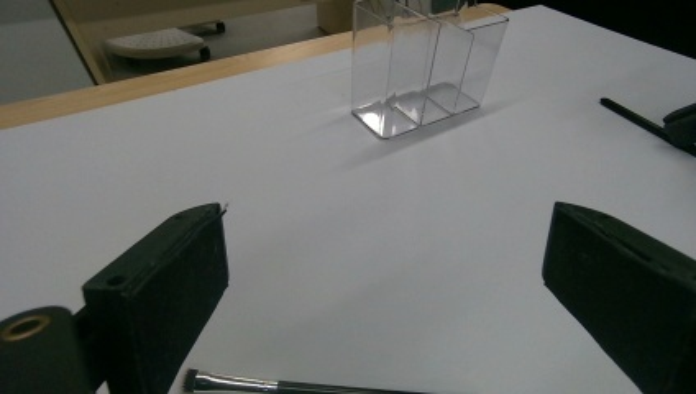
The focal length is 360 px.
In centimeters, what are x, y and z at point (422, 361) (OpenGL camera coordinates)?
(3.9, -8.7, -18.4)

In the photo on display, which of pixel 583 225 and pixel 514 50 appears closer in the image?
pixel 583 225

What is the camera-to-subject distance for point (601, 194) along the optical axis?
0.906 feet

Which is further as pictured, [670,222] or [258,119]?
[258,119]

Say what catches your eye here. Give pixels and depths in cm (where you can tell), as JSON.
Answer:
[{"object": "slim brush", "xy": [279, 384]}, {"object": "organizer", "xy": [425, 66], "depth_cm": 28.6}]

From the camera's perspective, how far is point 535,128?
0.34 m

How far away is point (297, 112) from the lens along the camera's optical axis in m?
0.35

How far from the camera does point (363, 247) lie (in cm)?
23.6

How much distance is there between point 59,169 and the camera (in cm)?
28.2

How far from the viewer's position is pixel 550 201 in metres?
0.27

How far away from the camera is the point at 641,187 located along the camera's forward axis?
0.28 metres

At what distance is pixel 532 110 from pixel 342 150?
0.680 ft

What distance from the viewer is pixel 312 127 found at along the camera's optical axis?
33.2cm

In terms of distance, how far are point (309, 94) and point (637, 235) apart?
338mm

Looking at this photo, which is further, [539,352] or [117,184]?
[117,184]

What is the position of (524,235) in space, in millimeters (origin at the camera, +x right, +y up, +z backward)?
(123, -28, -246)

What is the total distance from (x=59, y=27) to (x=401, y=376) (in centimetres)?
139.6

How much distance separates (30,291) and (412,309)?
224 millimetres
